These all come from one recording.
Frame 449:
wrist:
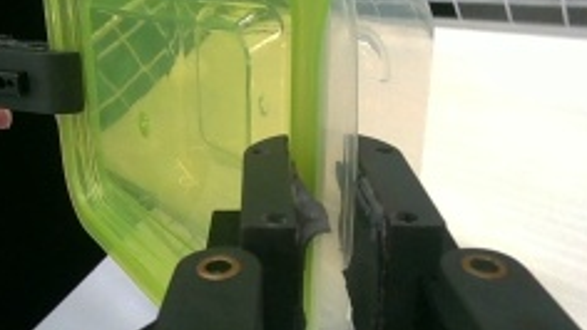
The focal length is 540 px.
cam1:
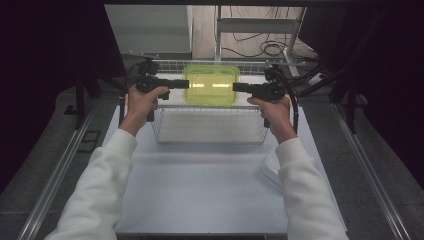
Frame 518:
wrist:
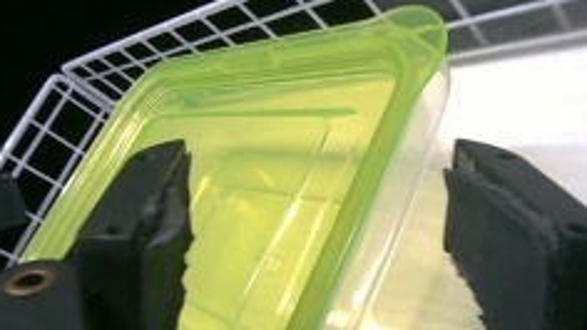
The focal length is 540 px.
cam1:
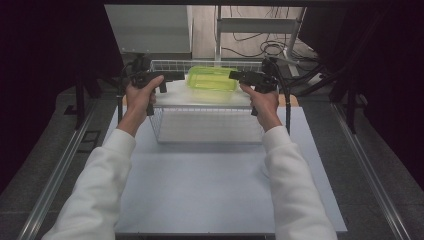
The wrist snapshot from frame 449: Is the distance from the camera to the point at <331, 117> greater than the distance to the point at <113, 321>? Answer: No.
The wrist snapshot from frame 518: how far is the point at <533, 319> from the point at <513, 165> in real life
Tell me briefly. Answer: About 2.7 cm apart.
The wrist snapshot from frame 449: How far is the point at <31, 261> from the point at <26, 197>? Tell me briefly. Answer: Looks like 16.4 cm.
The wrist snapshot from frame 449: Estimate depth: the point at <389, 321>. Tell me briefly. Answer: 7.8 cm from the camera.
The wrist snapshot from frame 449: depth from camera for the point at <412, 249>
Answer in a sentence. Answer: I'd say 7.6 cm.
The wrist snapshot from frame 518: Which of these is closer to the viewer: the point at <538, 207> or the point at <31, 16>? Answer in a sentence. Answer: It's the point at <538, 207>.
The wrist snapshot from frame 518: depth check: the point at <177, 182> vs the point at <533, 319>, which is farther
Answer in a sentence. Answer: The point at <177, 182> sits farther back.
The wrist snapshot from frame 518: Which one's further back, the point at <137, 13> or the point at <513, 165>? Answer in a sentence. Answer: The farther one is the point at <137, 13>.
